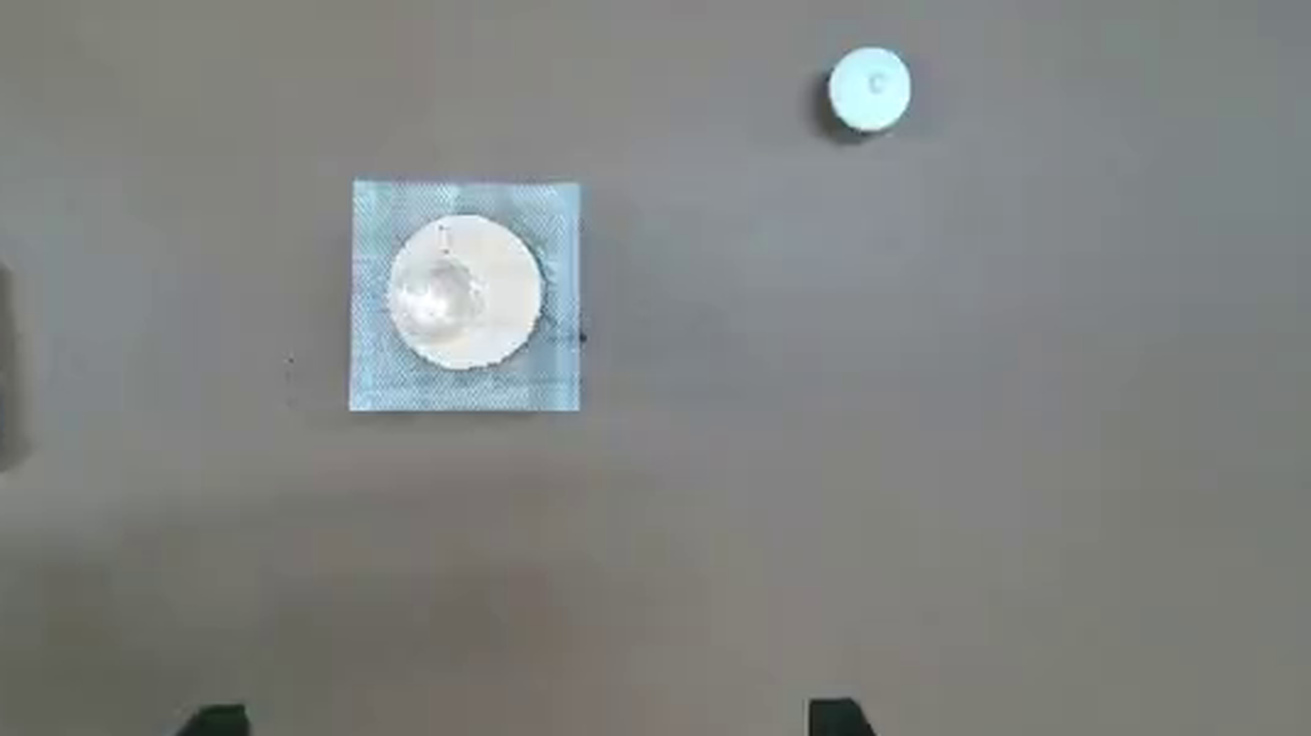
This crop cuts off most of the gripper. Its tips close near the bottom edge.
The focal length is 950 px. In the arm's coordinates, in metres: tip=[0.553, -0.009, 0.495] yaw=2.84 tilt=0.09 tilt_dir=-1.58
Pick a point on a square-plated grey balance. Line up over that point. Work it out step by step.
Square-plated grey balance: pixel (395, 377)
Where the gripper would land: (599, 433)
Error right in the image ≈ -0.109 m
Error up in the image ≈ 0.043 m
Image right, in the arm's axes = (cos(yaw), sin(yaw)) = (cos(2.84), sin(2.84)) = (-0.955, 0.297)
Image up, in the arm's axes = (-sin(yaw), cos(yaw)) = (-0.297, -0.955)
Move = error right × image right + error up × image up = -0.109 × (-0.955, 0.297) + 0.043 × (-0.297, -0.955) = (0.091, -0.073) m
Target = tip + move = (0.553, -0.009) + (0.091, -0.073) = (0.644, -0.082) m
Distance to move = √(0.091² + (-0.073)²) = 0.117 m
Lined up to begin with (within 0.02 m)? 0.117 ≥ 0.02, so no
